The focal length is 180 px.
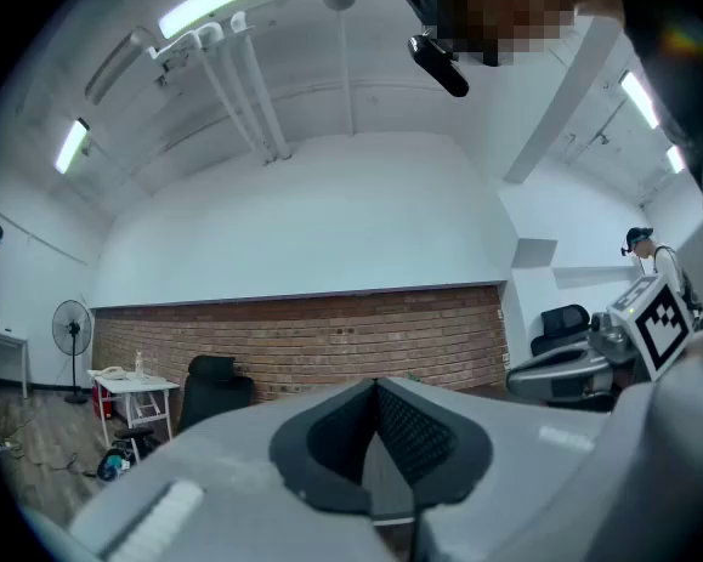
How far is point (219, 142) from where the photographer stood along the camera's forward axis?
1.534 m

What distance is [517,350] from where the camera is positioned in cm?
81.9

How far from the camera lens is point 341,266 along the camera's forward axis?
1.074 m

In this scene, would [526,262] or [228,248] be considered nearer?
[526,262]

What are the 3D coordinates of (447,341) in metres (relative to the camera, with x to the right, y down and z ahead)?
(0.582, 0.374, 0.997)

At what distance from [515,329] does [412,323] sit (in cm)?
66.8

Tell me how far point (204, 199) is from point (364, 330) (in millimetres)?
1913

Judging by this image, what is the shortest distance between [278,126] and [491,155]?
5.502 feet

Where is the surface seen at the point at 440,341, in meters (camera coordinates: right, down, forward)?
(0.535, 0.372, 1.004)

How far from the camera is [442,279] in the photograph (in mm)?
978

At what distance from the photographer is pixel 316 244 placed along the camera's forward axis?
1.140m

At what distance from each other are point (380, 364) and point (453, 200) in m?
1.212

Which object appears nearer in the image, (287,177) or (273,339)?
(273,339)

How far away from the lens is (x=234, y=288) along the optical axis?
44.55 inches

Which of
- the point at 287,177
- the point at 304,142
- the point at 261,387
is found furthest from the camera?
the point at 304,142

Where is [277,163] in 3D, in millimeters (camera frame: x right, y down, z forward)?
(-688, -1068, 1461)

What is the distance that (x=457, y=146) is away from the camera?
1321 mm

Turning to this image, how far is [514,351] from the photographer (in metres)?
0.851

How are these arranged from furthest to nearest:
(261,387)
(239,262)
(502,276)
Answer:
1. (239,262)
2. (261,387)
3. (502,276)

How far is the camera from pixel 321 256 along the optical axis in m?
1.110

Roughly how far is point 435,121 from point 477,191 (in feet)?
2.742

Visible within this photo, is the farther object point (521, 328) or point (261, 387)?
point (261, 387)

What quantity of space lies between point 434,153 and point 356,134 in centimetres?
75.4
